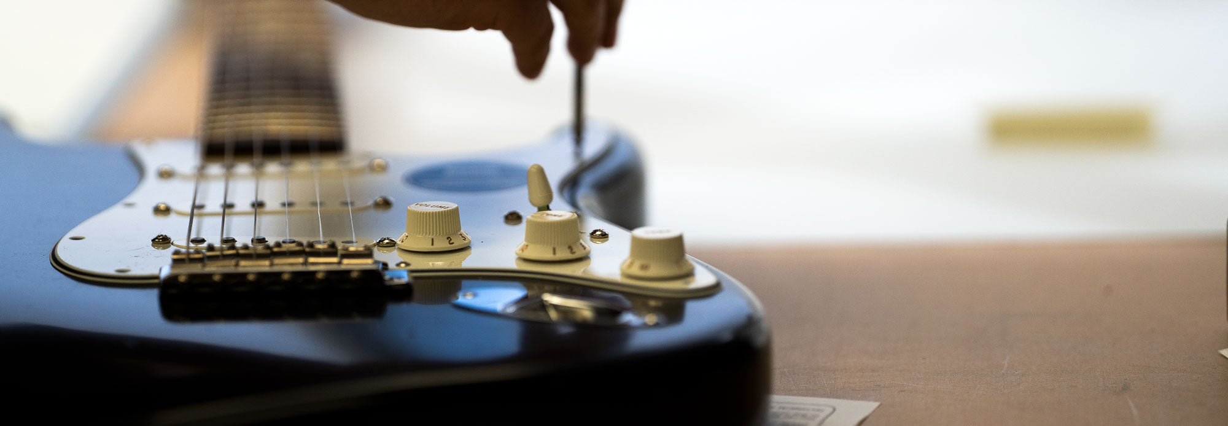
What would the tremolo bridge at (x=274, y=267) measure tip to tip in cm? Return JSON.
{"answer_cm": 8.0}
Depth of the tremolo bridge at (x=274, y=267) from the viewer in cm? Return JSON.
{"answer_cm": 54.3}
